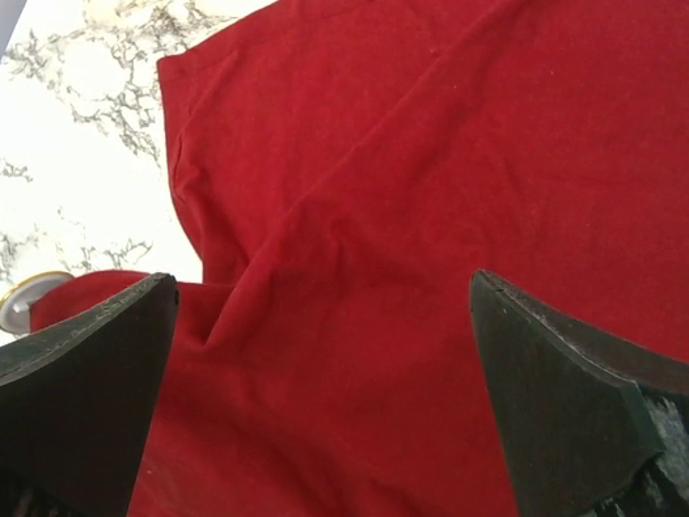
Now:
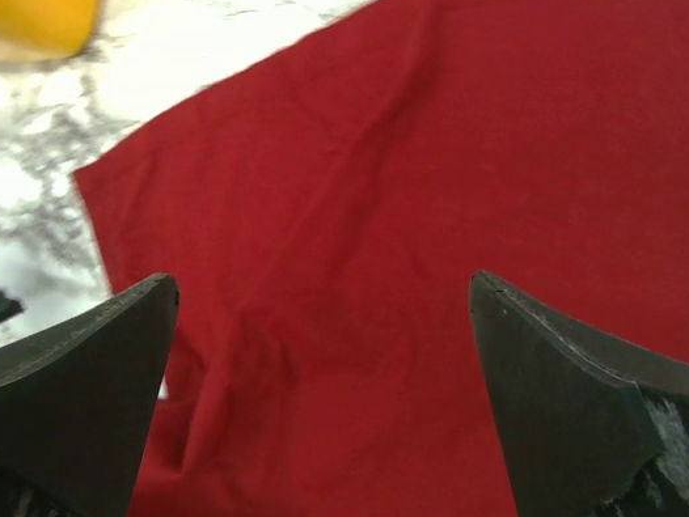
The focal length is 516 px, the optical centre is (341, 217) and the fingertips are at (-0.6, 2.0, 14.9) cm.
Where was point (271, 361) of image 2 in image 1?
[324, 260]
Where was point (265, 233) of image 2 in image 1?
[344, 131]
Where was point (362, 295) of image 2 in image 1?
[442, 203]
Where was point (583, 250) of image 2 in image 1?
out of view
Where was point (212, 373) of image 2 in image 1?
[255, 266]
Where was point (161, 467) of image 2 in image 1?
[187, 336]
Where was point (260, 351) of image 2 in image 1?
[314, 247]
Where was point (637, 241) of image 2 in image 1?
out of view
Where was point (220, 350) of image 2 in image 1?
[269, 243]
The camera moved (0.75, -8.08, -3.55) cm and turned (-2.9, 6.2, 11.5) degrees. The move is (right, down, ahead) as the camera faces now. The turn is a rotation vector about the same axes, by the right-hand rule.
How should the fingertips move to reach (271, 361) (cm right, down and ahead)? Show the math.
Same point in image 1: (324, 260)
Lens distortion: small
Corrected for the turn = (324, 260) rotated by (2.9, -6.2, -11.5) degrees = (275, 242)
Shift in y = 242 - 361 = -119 px
Pixels from centre = 242 - 217 = 25 px
Depth = (focal length * move down - pixels from centre * move ahead) / shift = (516 * (-8.08) - 25 * (-3.55)) / (-119) = (-4169.28 - (-88.75)) / (-119) = -4080.53 / (-119) = 34.3 cm
Right of the camera = (x - centre x) * depth / focal length = (271 - 341) * 34.3 / 516 = -4.7 cm
Down from the camera = (y - centre y) * depth / focal length = (361 - 217) * 34.3 / 516 = 9.6 cm
From the fingertips = (right, down, depth) - fingertips = (-4.7, 9.6, 34.3) - (-0.6, 2.0, 14.9) = (-4.1, 7.6, 19.4) cm
Between the fingers? no
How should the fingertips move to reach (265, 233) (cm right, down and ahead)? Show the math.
Same point in image 1: (344, 131)
Lens distortion: small
Corrected for the turn = (344, 131) rotated by (2.9, -6.2, -11.5) degrees = (268, 110)
Shift in y = 110 - 233 = -123 px
Pixels from centre = 110 - 217 = -107 px
Depth = (focal length * move down - pixels from centre * move ahead) / shift = (516 * (-8.08) - (-107) * (-3.55)) / (-123) = (-4169.28 - 379.85) / (-123) = -4549.13 / (-123) = 37.0 cm
Right of the camera = (x - centre x) * depth / focal length = (265 - 341) * 37.0 / 516 = -5.4 cm
Down from the camera = (y - centre y) * depth / focal length = (233 - 217) * 37.0 / 516 = 1.1 cm
From the fingertips = (right, down, depth) - fingertips = (-5.4, 1.1, 37.0) - (-0.6, 2.0, 14.9) = (-4.8, -0.9, 22.1) cm
Between the fingers? no
